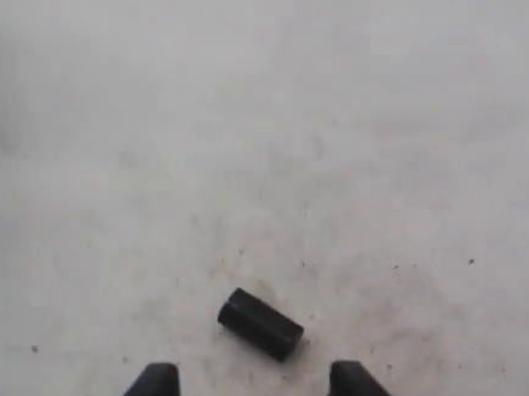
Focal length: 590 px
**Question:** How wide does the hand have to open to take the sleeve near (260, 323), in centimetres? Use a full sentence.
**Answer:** The sleeve near (260, 323) has a width of 1.9 cm.

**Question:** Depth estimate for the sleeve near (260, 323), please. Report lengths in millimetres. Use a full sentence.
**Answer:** In this image, the depth of the sleeve near (260, 323) is roughly 260 mm.

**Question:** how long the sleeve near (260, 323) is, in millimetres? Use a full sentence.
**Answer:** Tip to tip, the sleeve near (260, 323) measures about 38 mm.

